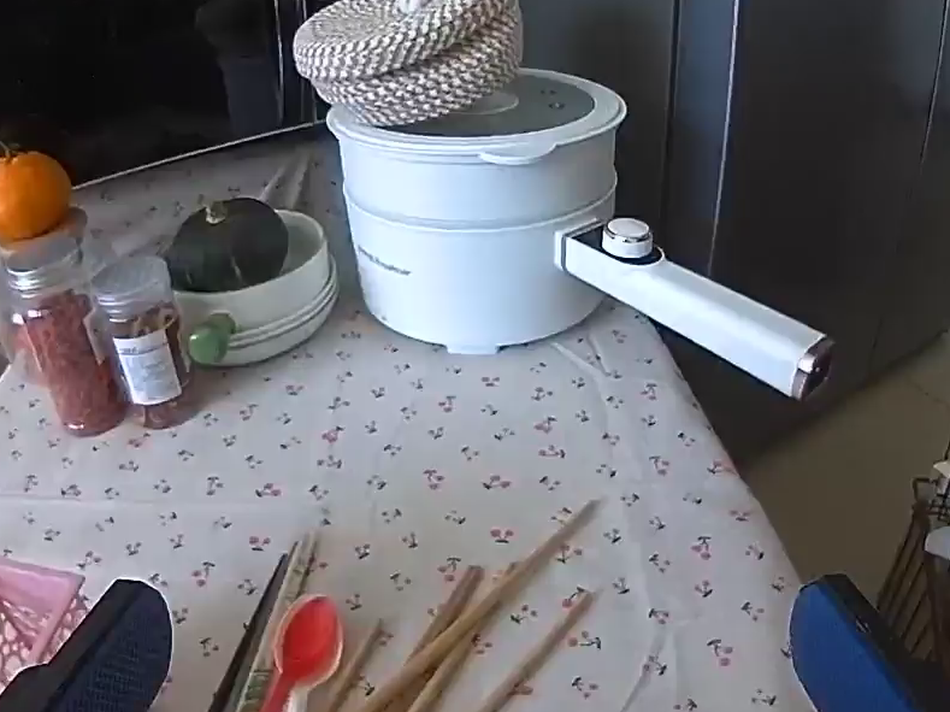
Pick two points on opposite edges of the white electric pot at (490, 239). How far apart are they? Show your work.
Actual size: about 19.8 cm
Edge pixels: (566, 327), (598, 85)
Size in the image = sqrt((598 - 566)^2 + (327 - 85)^2) = 244 px
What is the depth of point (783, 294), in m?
0.749
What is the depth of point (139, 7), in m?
0.571
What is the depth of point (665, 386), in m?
0.551
